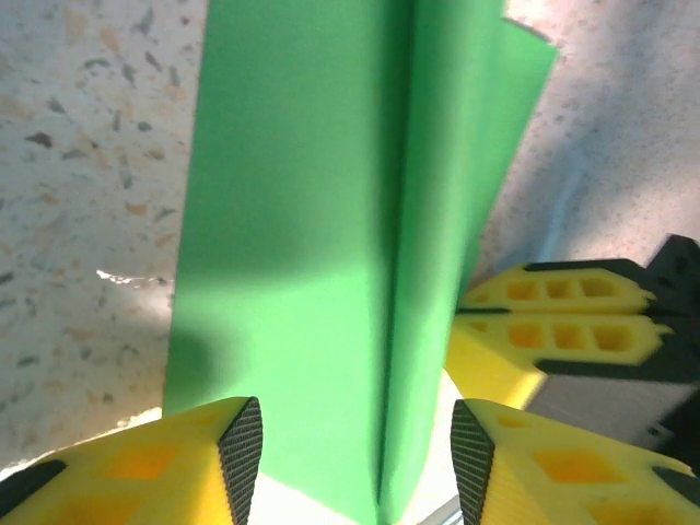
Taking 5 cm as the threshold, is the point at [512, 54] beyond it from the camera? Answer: Yes.
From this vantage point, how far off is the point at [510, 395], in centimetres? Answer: Around 12.2 cm.
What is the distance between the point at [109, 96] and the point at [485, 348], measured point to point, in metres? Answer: Around 0.112 m.
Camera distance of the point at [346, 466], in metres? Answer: Around 0.157 m.
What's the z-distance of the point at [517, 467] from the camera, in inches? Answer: Around 2.4 in.
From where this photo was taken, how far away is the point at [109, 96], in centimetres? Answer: Around 6.1 cm.
